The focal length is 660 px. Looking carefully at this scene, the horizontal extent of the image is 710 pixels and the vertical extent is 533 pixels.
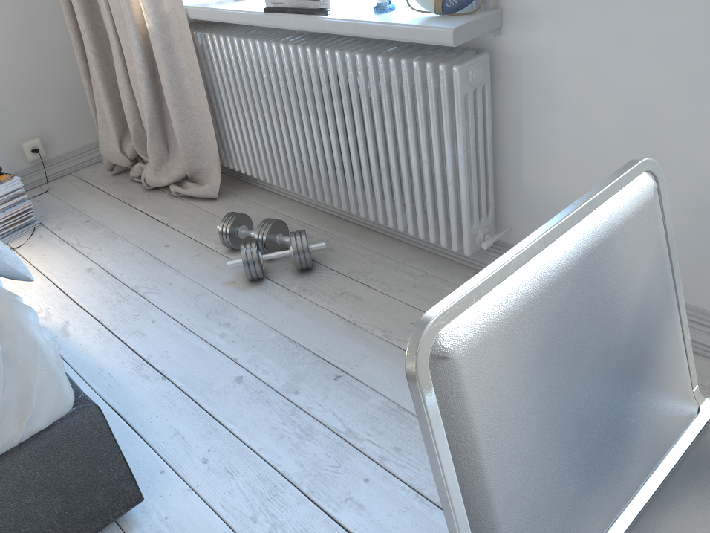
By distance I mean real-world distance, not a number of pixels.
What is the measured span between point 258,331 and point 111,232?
103 centimetres

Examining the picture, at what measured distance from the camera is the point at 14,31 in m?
2.92

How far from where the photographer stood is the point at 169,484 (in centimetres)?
147

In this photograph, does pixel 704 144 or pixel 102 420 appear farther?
pixel 704 144

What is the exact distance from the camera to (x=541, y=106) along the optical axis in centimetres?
165

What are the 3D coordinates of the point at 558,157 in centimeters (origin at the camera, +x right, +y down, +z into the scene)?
(52, -28, 168)

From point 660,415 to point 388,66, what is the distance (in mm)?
1267

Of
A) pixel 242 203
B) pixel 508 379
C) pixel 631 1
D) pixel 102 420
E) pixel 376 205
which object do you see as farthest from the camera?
pixel 242 203

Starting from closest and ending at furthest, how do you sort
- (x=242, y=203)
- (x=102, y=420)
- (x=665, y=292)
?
(x=665, y=292) < (x=102, y=420) < (x=242, y=203)

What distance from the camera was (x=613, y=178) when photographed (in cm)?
69

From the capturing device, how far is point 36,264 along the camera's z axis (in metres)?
2.46

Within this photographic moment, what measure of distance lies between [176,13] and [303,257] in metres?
1.01

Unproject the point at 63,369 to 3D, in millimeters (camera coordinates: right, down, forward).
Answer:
(-560, 198, 1262)

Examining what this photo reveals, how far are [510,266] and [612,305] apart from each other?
0.57ft

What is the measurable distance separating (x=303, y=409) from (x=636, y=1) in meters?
1.17

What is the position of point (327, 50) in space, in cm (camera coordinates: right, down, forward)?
(-8, -62, 192)

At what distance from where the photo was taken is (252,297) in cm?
206

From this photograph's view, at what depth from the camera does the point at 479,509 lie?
1.94 feet

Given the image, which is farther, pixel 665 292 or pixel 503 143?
pixel 503 143

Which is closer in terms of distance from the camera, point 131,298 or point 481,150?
point 481,150

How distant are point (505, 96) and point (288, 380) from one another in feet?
3.04

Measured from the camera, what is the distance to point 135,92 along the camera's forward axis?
2661 millimetres

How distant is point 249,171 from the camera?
8.51 ft
